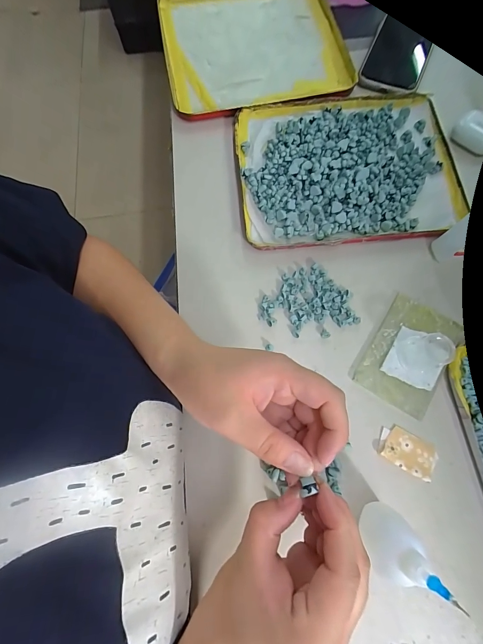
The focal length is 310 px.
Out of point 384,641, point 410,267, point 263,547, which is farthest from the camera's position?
point 410,267

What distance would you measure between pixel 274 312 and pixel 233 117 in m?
0.271

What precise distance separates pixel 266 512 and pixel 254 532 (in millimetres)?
12

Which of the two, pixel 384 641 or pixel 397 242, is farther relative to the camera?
pixel 397 242

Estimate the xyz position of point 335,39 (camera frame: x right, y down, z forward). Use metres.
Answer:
(0.130, -0.391, 0.424)

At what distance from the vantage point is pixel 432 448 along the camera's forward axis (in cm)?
27.7

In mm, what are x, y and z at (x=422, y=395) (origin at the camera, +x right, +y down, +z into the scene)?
(170, 69, 288)

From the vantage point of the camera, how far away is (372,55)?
16.55 inches

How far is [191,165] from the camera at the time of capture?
39.3 cm

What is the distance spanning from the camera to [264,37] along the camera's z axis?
1.402 ft

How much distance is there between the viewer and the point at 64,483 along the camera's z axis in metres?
0.164

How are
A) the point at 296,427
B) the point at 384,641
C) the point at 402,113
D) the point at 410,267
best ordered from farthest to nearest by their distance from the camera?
the point at 402,113 → the point at 410,267 → the point at 384,641 → the point at 296,427

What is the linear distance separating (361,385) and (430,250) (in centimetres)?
16.9

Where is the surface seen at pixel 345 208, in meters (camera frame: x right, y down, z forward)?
(0.114, -0.125, 0.337)

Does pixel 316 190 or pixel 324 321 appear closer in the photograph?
pixel 324 321

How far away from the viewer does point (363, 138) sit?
1.208 ft

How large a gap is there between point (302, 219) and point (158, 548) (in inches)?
12.59

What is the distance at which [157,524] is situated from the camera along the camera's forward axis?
0.197 metres

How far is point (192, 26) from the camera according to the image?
480 mm

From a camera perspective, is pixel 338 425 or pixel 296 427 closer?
pixel 338 425

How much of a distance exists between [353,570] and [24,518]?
0.539 feet

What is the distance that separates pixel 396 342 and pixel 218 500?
0.222 metres

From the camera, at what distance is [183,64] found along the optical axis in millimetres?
456
